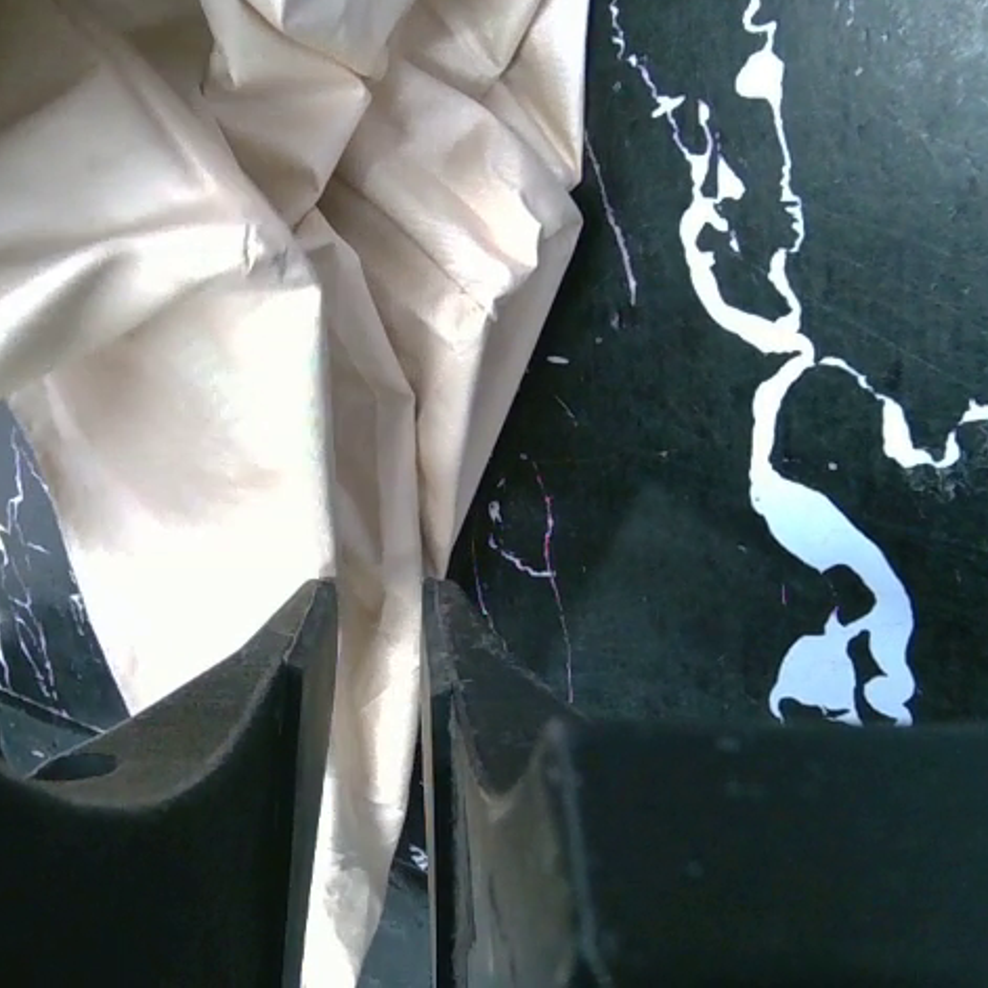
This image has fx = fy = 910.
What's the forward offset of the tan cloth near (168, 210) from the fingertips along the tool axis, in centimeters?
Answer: Approx. 2.8cm.
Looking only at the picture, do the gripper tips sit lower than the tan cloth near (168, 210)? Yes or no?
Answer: Yes.
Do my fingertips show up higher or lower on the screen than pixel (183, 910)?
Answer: Higher.
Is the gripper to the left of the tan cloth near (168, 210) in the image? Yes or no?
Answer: No.
